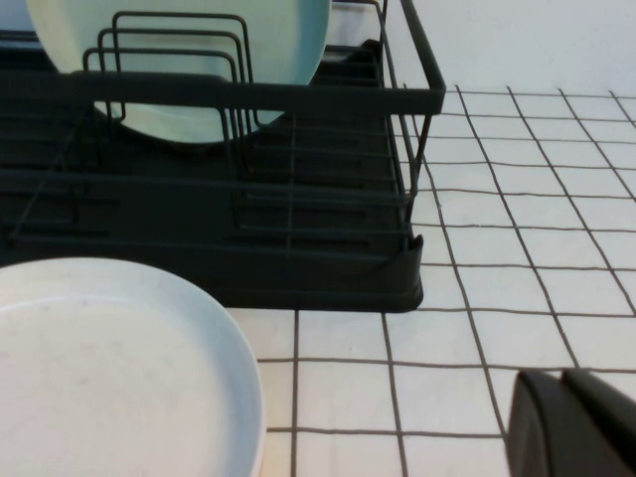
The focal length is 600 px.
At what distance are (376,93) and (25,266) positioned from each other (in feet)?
0.659

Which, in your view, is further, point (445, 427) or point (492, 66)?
point (492, 66)

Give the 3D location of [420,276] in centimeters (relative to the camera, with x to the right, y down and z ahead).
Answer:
(7.1, 2.0, 38.5)

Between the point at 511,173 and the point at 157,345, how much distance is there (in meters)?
0.309

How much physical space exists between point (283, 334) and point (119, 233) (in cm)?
11.8

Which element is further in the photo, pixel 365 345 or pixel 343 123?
pixel 343 123

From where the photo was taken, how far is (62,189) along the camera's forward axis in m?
0.391

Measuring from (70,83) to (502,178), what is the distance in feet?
1.078

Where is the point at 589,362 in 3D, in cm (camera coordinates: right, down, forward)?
(15.9, 6.6, 34.4)

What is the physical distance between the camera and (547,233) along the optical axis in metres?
0.425

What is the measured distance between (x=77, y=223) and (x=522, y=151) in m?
0.350

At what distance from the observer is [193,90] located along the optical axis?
0.863 ft

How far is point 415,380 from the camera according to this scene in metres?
0.325

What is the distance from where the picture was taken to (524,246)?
1.356 feet

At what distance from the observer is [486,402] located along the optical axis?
31.8cm

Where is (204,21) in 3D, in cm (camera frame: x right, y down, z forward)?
(-7.0, -14.8, 39.9)

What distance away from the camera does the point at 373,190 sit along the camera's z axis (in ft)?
1.386

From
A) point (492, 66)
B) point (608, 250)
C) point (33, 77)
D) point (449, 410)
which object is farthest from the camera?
point (492, 66)

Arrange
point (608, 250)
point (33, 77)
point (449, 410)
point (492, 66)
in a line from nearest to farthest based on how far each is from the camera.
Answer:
point (33, 77)
point (449, 410)
point (608, 250)
point (492, 66)

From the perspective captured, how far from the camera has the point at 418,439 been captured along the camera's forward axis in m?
0.299

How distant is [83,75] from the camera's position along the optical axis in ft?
0.850

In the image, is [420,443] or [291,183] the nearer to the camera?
[420,443]

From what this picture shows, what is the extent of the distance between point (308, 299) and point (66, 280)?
5.23 inches
